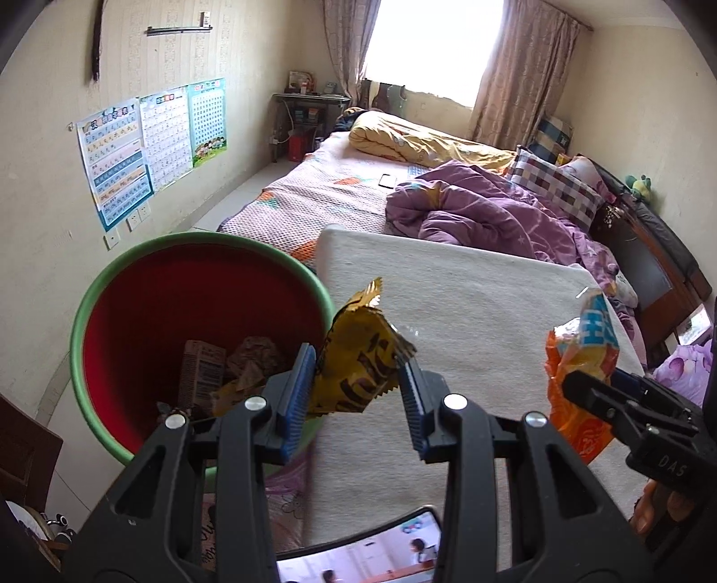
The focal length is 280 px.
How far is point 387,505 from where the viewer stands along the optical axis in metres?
0.151

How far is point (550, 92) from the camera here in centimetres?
172.7

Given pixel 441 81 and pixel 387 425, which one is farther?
pixel 441 81

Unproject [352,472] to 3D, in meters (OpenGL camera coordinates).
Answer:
(-0.004, -0.141, -0.168)

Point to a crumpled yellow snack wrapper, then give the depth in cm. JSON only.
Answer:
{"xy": [359, 359], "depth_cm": 10.7}

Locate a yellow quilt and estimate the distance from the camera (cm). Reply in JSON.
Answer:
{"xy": [412, 139], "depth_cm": 164.7}

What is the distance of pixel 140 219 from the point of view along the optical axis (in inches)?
45.52

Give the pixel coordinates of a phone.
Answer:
[372,556]

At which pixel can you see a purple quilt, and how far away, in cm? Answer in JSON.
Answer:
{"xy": [484, 215], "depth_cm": 82.9}

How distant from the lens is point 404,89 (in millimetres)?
2231

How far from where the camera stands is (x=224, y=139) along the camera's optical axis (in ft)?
5.612

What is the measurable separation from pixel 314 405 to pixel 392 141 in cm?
176.3

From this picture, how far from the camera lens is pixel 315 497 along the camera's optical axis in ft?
0.492

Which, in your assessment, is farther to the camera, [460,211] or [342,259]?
[460,211]

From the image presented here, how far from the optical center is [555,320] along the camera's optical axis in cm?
31.9

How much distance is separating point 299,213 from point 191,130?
44.59 inches

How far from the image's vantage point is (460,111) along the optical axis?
2.270m

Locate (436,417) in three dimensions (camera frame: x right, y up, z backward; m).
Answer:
(0.024, -0.041, -0.074)

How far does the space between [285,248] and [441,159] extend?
1.278 metres

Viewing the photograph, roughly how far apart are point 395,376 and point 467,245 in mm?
777

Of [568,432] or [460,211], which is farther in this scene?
[460,211]
